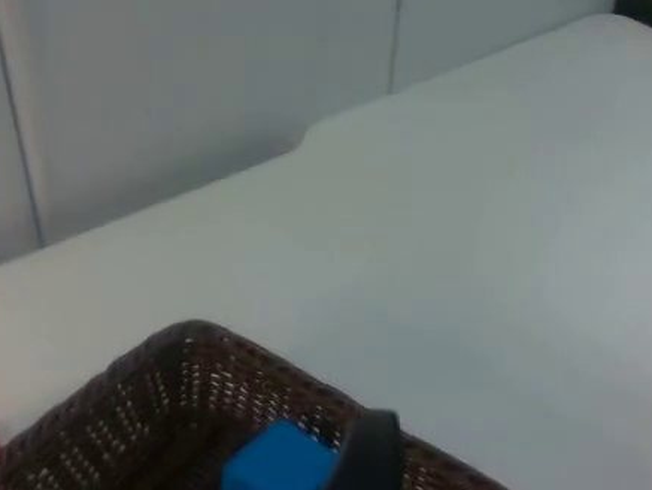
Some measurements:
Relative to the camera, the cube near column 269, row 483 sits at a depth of 51 cm.
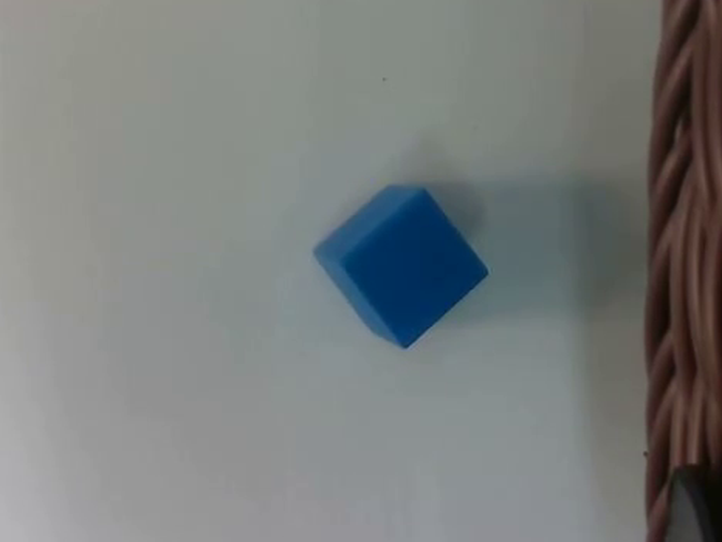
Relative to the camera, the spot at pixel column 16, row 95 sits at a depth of 24 cm.
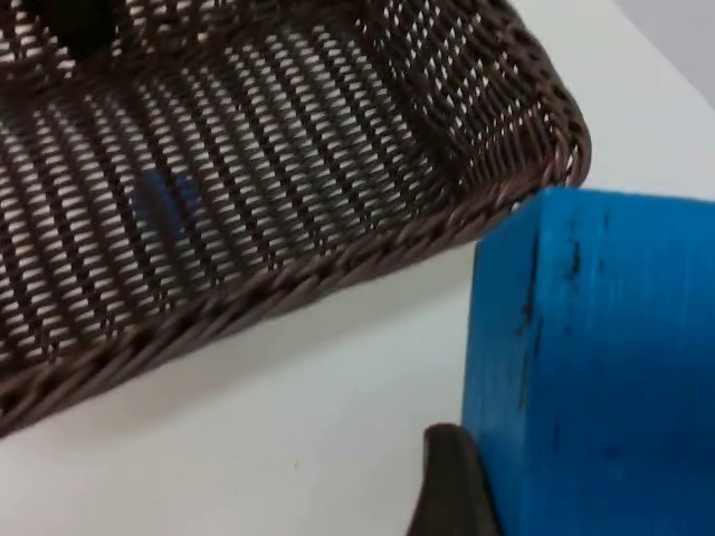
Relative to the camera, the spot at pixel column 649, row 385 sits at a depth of 9 cm.
